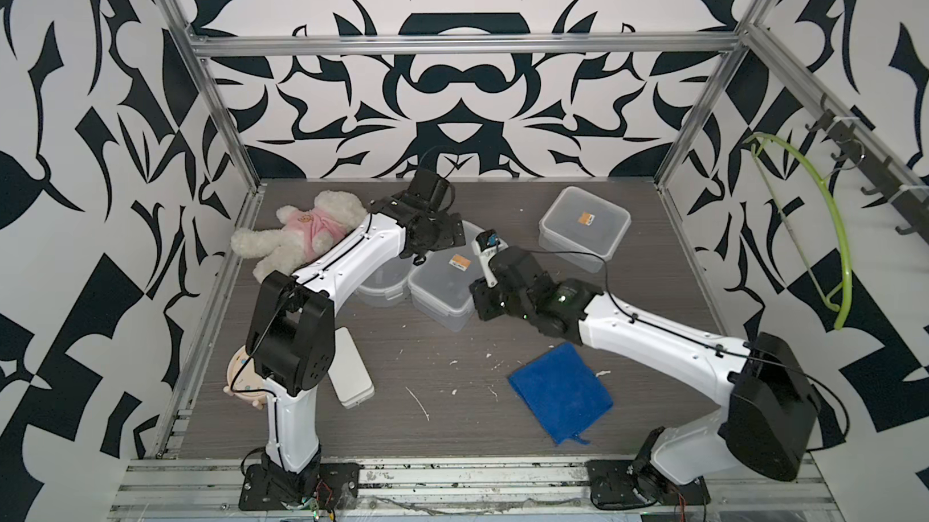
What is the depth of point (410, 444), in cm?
80.7
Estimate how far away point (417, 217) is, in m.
0.656
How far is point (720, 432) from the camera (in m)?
0.488
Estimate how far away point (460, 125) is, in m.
1.130
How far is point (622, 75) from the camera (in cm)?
103.0
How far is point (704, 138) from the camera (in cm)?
109.4
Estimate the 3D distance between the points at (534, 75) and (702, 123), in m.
0.458
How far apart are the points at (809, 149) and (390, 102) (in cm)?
86.6
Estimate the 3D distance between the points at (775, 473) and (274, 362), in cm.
55.3
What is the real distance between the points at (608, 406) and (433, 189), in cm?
53.0
